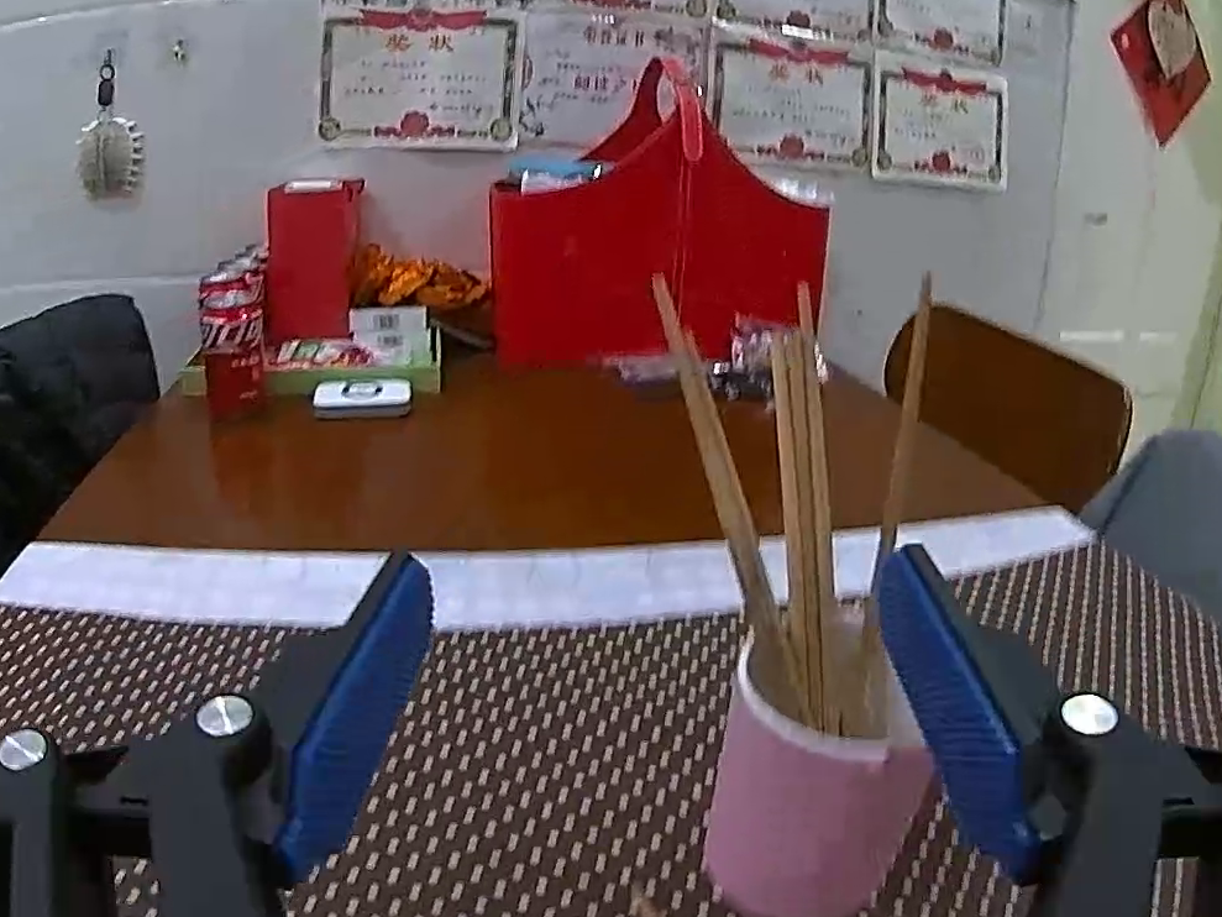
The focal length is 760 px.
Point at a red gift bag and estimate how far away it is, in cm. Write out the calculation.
Pixel: (676, 205)
Edge pixels: (491, 215), (812, 204)
Size in pixels = sqrt((812 - 491)**2 + (215 - 204)**2) = 321 px
Physical size ~ 38.9 cm
Depth = focal length * physical size / size in pixels = 760 * 38.9 / 321 = 92.1 cm
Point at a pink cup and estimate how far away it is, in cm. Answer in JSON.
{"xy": [813, 813], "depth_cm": 21.6}
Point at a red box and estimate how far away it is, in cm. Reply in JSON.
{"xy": [311, 216], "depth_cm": 82.2}
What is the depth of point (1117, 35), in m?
1.321
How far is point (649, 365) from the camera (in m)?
0.893
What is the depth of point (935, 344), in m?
1.019
